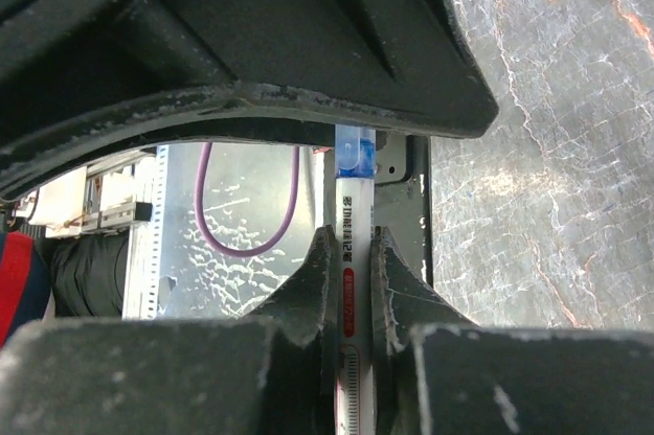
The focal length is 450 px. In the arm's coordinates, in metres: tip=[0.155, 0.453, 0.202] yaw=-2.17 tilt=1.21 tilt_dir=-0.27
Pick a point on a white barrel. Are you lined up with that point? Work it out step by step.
White barrel: at (351, 215)
Where the gripper would land if it went straight down: (550, 255)
Offset right in the image ≈ 0.012 m (as if seen from straight overhead; perspective puts the point's pixel left of the landing spot)
Offset up in the image ≈ 0.005 m
Image right, in the arm's axes = (cos(yaw), sin(yaw)) = (cos(-2.17), sin(-2.17)) = (-0.564, -0.826)
Image up, in the arm's axes = (-sin(yaw), cos(yaw)) = (0.826, -0.564)
Move = offset right × image right + offset up × image up = 0.012 × (-0.564, -0.826) + 0.005 × (0.826, -0.564) = (-0.003, -0.013) m
New position = tip + move = (0.155, 0.453) + (-0.003, -0.013) = (0.152, 0.440) m
Distance to move = √((-0.003)² + (-0.013)²) = 0.013 m
Lined up (within 0.02 m)? 0.013 < 0.02, so yes
